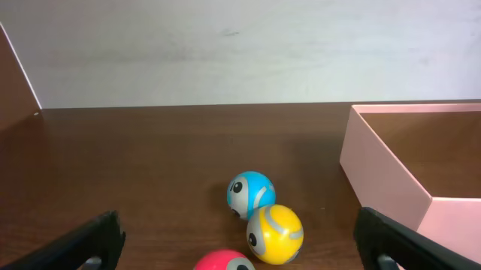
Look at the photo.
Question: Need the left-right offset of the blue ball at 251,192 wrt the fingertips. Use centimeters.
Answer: 1.2 cm to the right

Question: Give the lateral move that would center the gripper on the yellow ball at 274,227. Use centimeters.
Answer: 3.2 cm to the right

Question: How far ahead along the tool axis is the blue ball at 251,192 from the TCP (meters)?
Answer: 0.149 m

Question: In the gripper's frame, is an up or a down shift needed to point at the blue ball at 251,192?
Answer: down

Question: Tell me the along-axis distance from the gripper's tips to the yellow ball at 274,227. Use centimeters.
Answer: 9.9 cm

